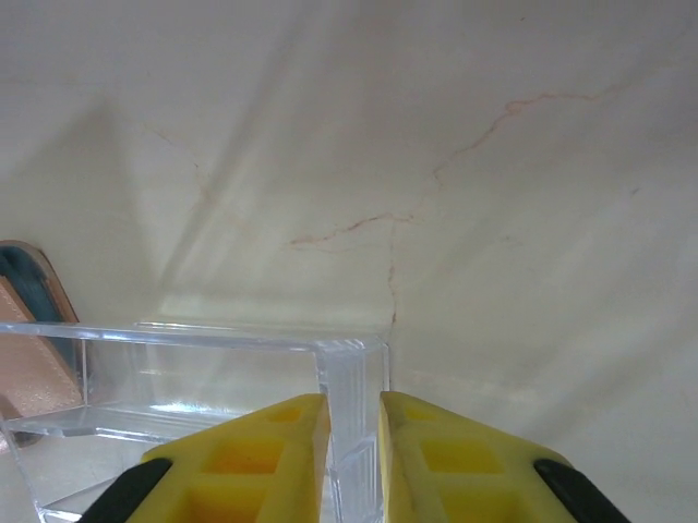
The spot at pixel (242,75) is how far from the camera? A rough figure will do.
Approx. 14 cm.

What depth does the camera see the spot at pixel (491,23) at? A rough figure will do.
Approx. 12 cm.

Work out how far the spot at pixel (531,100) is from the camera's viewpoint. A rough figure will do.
Approx. 12 cm.

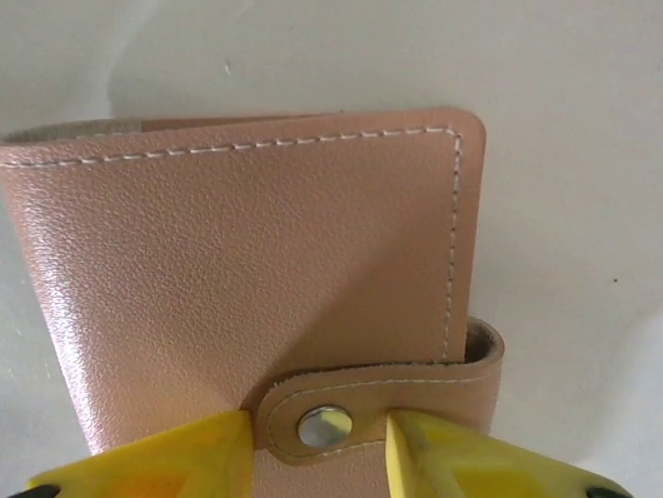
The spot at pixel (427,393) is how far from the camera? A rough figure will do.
Approx. 9 cm.

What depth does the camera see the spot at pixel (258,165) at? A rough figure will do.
Approx. 7 cm.

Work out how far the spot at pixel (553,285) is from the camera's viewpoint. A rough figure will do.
Approx. 10 cm.

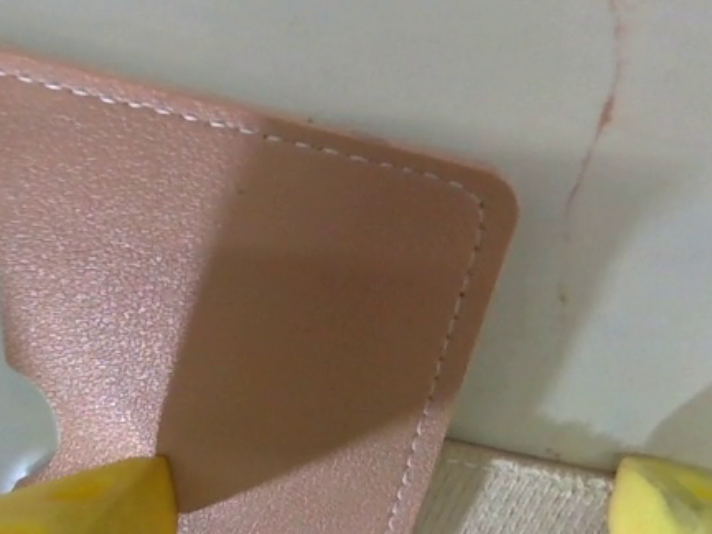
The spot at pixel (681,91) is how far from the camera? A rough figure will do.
Approx. 7 cm.

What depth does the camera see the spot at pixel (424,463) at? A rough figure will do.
Approx. 9 cm.

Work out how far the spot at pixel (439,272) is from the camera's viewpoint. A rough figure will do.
Approx. 7 cm.

